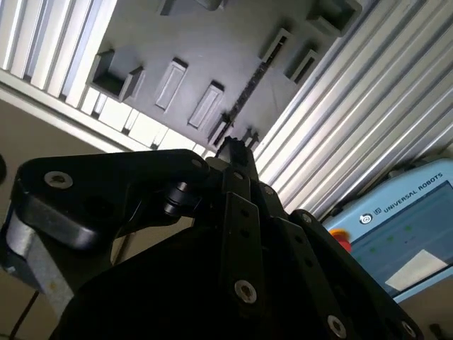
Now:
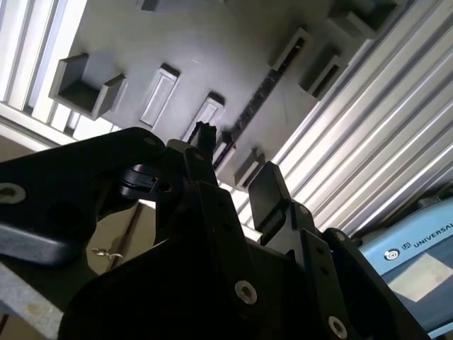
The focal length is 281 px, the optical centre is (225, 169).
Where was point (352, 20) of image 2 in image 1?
[322, 23]
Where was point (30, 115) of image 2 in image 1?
[64, 101]
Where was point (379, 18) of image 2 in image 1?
[344, 20]
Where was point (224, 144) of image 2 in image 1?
[223, 123]
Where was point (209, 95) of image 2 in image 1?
[211, 83]
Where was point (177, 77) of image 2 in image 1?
[185, 68]
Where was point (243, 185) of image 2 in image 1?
hidden
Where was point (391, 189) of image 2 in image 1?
[365, 164]
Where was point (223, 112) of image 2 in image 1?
[223, 98]
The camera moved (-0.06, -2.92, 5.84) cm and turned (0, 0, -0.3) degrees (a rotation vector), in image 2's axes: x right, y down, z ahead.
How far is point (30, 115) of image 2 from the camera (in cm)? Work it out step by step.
Same point in image 1: (64, 101)
Lens distortion: small
With the camera's turn undone = (64, 101) rotated by (0, 0, 0.3) degrees = (64, 100)
Disparity in x = 64 - 30 = 34 px
Pixels from centre = 64 - 225 = -161 px
Depth = (focal length × move right - pixels from centre × move ahead) / disparity = (281 × (-0.06) - (-161) × 5.84) / 34 = (-16.86 - (-940.24)) / 34 = 923.38 / 34 = 27.2 cm
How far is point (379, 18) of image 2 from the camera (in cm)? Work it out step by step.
Same point in image 1: (344, 20)
Lens distortion: small
With the camera's turn undone = (344, 20) rotated by (0, 0, 0.3) degrees = (345, 21)
Disparity in x = 345 - 379 = -34 px
Pixels from centre = 345 - 225 = 120 px
Depth = (focal length × move right - pixels from centre × move ahead) / disparity = (281 × (-0.06) - 120 × 5.84) / (-34) = (-16.86 - 700.8) / (-34) = -717.66 / (-34) = 21.1 cm
